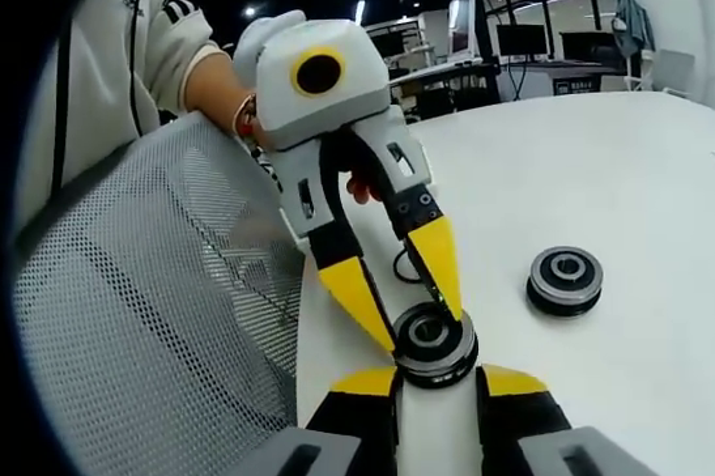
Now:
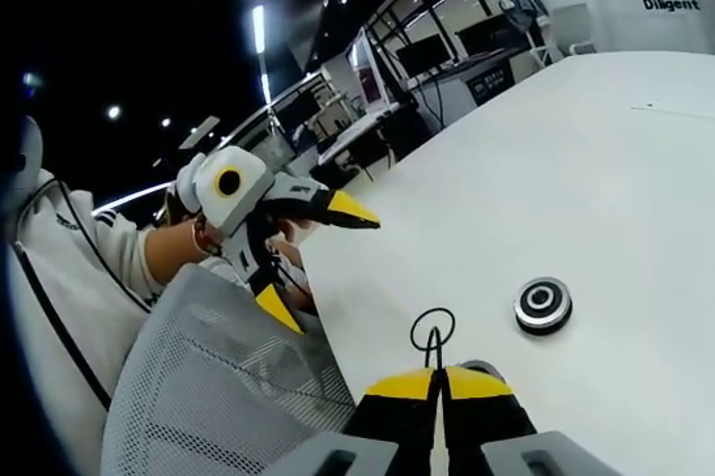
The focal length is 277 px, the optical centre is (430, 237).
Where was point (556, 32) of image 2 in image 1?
[656, 70]
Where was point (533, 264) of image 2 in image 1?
[569, 238]
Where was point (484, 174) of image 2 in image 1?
[544, 144]
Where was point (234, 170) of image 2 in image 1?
moved
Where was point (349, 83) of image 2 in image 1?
[440, 38]
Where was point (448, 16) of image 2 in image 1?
[559, 15]
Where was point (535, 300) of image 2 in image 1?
[561, 267]
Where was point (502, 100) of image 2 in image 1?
[586, 98]
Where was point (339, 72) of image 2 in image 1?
[434, 25]
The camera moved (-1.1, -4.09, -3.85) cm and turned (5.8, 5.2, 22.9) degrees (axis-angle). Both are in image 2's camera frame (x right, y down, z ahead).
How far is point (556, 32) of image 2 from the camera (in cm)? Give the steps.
Match in image 1: (656, 70)
Lens distortion: too large to triangulate
Estimated depth ~ 166.7 cm
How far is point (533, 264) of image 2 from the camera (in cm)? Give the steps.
Match in image 1: (569, 238)
Lens distortion: too large to triangulate
Estimated depth ~ 23.2 cm
